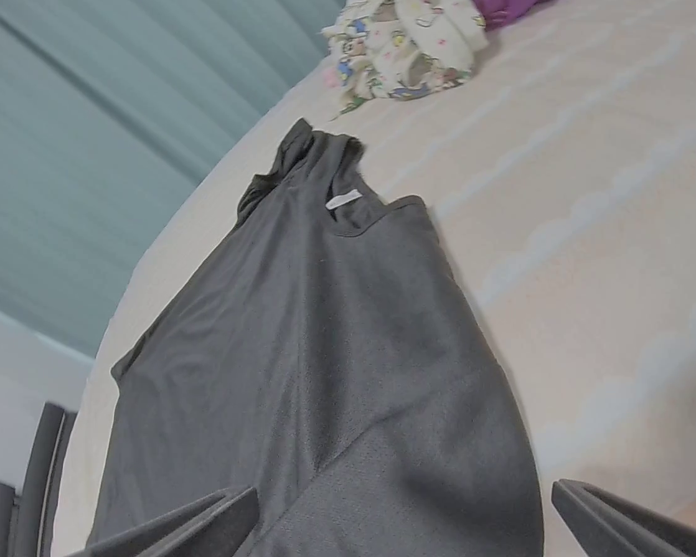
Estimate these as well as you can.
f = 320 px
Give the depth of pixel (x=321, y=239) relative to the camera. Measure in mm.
270 mm
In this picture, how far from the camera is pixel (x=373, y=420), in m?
0.145 m
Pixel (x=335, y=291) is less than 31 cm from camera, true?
Yes
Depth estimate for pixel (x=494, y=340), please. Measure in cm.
13.2 cm
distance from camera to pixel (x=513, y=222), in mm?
162 mm
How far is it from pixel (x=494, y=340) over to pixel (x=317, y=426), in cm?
10.4 cm
